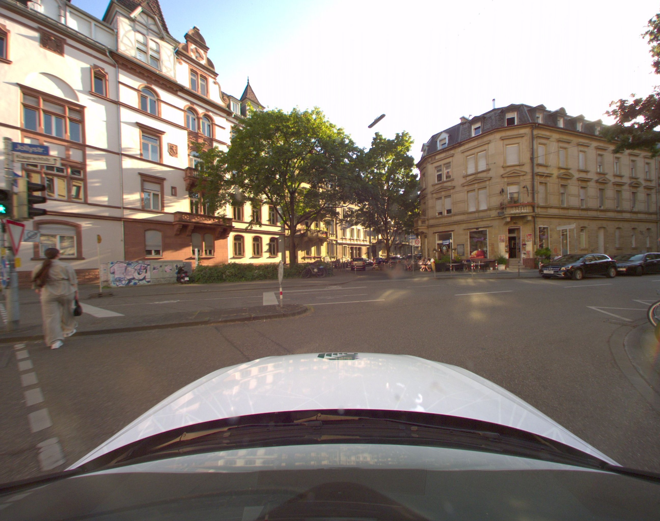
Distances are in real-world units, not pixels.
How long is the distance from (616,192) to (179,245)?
43528 millimetres

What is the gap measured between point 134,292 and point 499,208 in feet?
90.6

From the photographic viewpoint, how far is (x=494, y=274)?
60.9ft

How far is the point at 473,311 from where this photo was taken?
689cm

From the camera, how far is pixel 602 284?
11727 millimetres

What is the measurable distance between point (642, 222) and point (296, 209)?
124 ft

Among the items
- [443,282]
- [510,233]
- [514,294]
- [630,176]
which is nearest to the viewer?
[514,294]

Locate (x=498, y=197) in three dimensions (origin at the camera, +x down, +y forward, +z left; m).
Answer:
(-5.46, 22.11, -14.70)

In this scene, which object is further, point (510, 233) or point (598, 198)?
point (598, 198)

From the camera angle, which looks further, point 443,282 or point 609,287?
point 443,282

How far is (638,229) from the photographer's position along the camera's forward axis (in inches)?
1049

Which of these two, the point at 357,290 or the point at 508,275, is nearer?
the point at 357,290

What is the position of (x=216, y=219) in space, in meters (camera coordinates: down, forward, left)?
(-3.30, 20.72, 9.88)

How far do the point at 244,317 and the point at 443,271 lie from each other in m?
20.6

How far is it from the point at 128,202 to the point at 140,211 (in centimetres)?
94

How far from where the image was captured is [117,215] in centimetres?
1863

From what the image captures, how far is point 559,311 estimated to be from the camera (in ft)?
22.0

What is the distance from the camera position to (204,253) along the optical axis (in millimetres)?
23808

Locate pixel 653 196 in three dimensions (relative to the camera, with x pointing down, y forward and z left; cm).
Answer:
(-688, 2766, -3570)

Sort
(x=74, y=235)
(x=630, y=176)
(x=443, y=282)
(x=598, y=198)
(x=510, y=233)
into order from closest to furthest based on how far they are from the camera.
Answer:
(x=443, y=282) → (x=74, y=235) → (x=510, y=233) → (x=598, y=198) → (x=630, y=176)

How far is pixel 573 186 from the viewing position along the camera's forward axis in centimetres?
2314

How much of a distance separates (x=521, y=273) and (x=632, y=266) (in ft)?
18.0

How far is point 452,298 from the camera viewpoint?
29.3 ft
